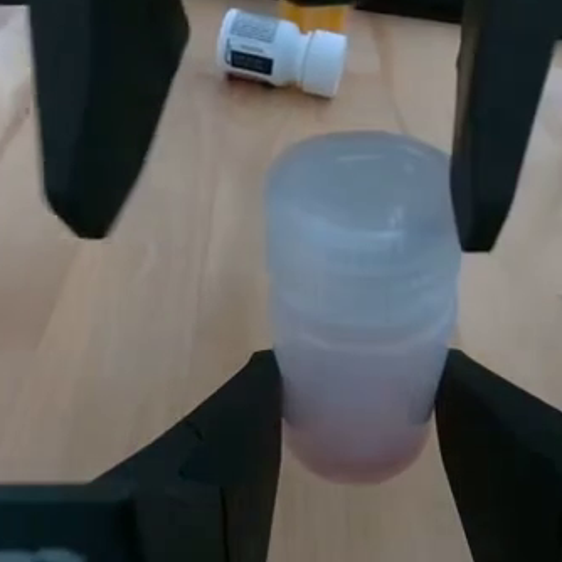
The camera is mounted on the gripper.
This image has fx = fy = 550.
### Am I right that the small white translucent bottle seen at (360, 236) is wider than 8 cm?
no

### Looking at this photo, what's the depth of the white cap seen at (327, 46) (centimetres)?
29.2 cm

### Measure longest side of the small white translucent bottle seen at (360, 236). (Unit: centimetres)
6.6 cm

